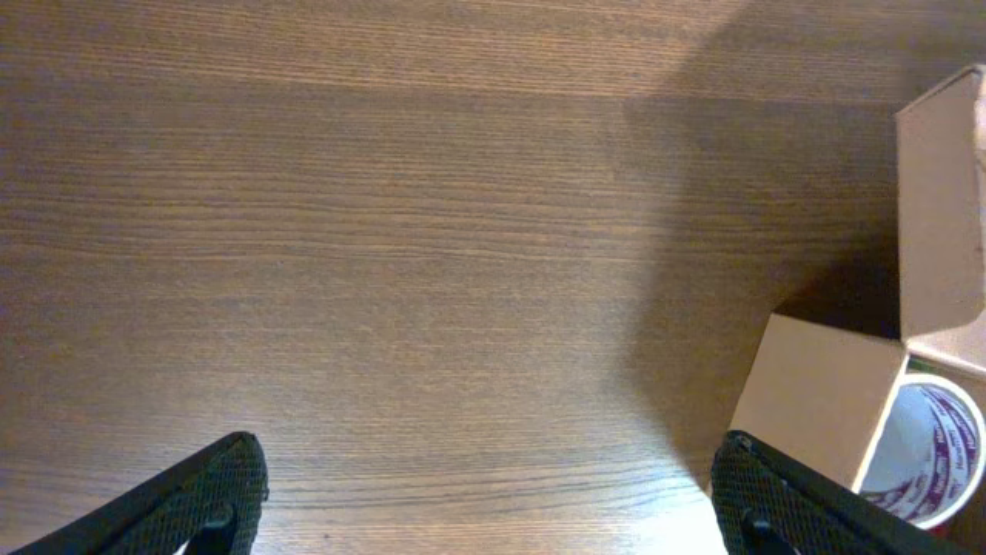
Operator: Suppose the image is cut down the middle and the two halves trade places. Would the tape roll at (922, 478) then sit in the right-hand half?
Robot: no
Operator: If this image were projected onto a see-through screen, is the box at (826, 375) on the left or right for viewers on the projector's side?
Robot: right
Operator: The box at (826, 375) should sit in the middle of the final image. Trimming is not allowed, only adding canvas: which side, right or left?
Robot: right
